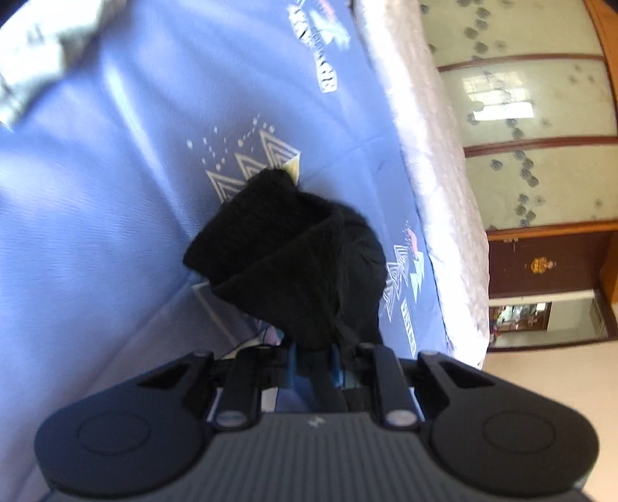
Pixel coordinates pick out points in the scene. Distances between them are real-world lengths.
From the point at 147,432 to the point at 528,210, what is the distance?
2219mm

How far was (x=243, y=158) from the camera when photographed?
0.21 m

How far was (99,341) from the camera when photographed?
11.4 centimetres

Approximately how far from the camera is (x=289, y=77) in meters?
0.27

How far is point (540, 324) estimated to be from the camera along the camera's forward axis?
3378mm

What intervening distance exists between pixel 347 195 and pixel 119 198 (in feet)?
0.90

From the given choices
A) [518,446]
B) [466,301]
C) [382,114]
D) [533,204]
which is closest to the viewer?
[518,446]

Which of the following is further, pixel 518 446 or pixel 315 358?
pixel 315 358

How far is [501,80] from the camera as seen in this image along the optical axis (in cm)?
120.6

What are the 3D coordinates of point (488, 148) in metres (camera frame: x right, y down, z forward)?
(1.105, -0.764, 1.519)

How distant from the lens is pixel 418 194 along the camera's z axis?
646 millimetres

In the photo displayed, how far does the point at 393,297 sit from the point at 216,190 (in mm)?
345

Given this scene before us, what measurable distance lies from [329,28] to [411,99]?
0.28 m

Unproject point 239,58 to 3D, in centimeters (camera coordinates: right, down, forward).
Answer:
(-7.1, -18.9, 20.5)

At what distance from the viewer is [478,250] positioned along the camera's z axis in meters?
1.07

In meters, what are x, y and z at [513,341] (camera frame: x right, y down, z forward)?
(2.993, 1.154, 3.555)

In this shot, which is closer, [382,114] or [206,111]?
[206,111]

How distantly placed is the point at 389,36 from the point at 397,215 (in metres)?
0.42

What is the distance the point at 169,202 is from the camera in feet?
0.52

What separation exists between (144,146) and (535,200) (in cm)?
217.2

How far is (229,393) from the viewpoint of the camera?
6.9cm

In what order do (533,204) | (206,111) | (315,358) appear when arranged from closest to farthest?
(315,358) → (206,111) → (533,204)

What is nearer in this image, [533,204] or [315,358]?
[315,358]
